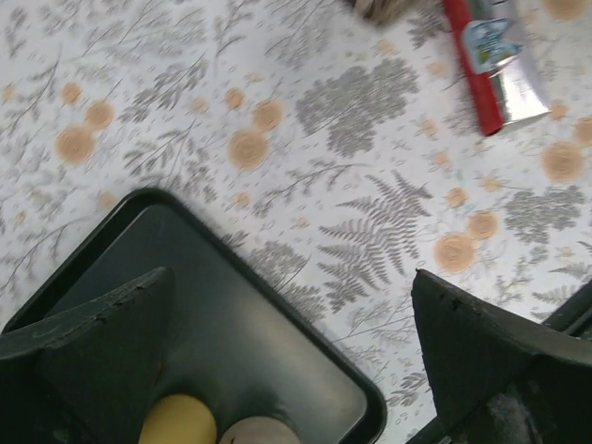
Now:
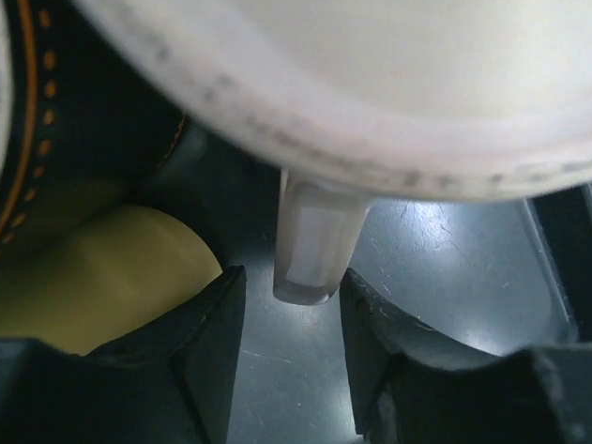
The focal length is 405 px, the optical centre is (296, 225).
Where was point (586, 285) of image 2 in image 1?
[353, 374]
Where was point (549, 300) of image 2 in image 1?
[345, 385]
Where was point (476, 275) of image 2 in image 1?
[304, 383]
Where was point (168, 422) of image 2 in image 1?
on the gripper
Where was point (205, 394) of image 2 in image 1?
on the gripper
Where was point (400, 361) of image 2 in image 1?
on the gripper
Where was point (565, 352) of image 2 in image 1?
on the gripper
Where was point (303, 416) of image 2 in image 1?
out of view
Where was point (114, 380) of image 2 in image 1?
on the gripper
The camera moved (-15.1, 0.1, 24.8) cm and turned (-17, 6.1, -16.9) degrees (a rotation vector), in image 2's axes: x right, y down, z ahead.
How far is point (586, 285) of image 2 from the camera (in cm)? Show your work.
Match in image 1: (353, 374)
Lens distortion: small
Without the rotation = (353, 374) rotated by (17, -6.1, 16.9) degrees = (282, 252)
Parallax in x = 282 - 586 = -304 px
Pixels from centre = 282 - 296 = -14 px
Depth = (focal length · move right - pixels from centre · move ahead) / parallax = (405 · (-15.1) - (-14) · 24.8) / (-304) = (-6115.5 - (-347.2)) / (-304) = -5768.3 / (-304) = 19.0 cm
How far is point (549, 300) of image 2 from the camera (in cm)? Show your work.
Match in image 1: (345, 385)
Lens distortion: small
Without the rotation = (345, 385) rotated by (17, -6.1, 16.9) degrees = (272, 259)
Parallax in x = 272 - 549 = -277 px
Pixels from centre = 272 - 296 = -24 px
Depth = (focal length · move right - pixels from centre · move ahead) / parallax = (405 · (-15.1) - (-24) · 24.8) / (-277) = (-6115.5 - (-595.2)) / (-277) = -5520.3 / (-277) = 19.9 cm
